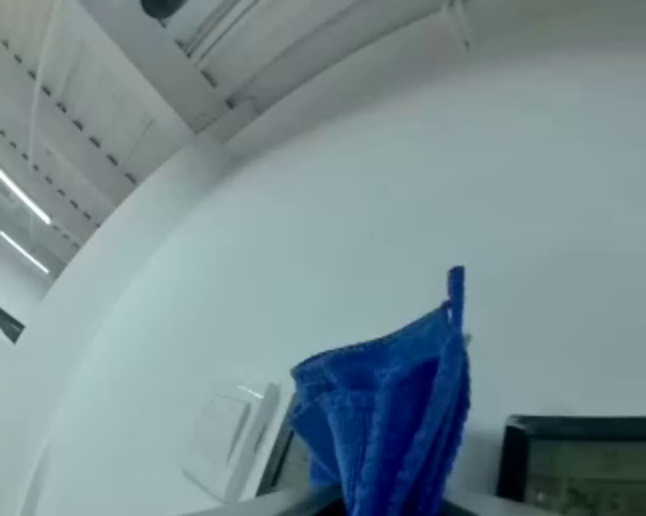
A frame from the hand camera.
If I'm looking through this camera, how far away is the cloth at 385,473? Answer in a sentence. The cloth at 385,473 is at a depth of 0.059 m.
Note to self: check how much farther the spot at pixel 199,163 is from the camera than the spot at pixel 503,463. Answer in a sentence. In this image, the spot at pixel 199,163 is behind the spot at pixel 503,463 by roughly 1.425 m.
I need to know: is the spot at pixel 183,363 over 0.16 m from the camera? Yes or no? Yes.
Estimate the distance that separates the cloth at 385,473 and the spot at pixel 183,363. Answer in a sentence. Between the cloth at 385,473 and the spot at pixel 183,363, the distance is 0.338 m.
